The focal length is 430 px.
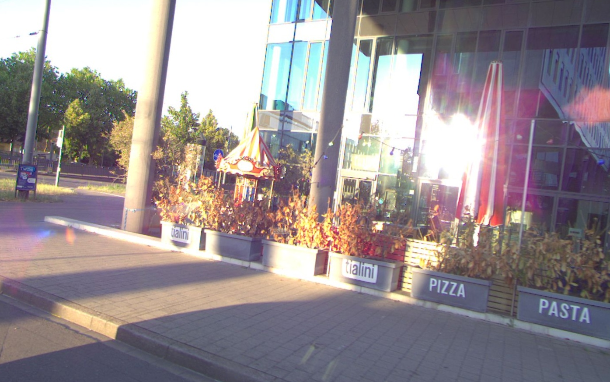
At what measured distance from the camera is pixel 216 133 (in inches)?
2048

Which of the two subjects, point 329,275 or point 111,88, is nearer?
point 329,275

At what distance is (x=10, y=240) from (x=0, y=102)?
187ft

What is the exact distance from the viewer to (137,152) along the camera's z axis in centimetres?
964

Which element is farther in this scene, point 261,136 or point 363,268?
point 261,136

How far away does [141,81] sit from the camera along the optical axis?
9.65 m

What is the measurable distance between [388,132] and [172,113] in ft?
58.4

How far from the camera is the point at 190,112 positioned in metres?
29.3

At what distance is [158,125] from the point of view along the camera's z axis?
9855 millimetres

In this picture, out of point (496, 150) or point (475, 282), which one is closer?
point (475, 282)

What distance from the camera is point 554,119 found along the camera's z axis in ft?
43.7

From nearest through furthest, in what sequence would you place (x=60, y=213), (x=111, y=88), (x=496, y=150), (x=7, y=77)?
(x=496, y=150)
(x=60, y=213)
(x=7, y=77)
(x=111, y=88)

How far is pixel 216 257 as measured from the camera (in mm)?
7724

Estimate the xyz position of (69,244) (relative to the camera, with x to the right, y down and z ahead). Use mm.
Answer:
(-4239, 923, 7440)

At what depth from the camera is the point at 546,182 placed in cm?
1336

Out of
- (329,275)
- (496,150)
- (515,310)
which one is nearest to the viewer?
(515,310)

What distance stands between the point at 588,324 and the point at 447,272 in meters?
1.66

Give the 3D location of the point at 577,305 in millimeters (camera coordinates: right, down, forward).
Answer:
(3186, 1294, 5355)

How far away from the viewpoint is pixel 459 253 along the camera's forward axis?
6.20 m

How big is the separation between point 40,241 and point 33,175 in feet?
29.3

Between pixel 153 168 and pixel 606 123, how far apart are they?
1237cm

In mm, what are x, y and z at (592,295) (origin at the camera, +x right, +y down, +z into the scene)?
(3442, 1206, 5498)

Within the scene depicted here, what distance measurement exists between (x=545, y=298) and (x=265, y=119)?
534 inches
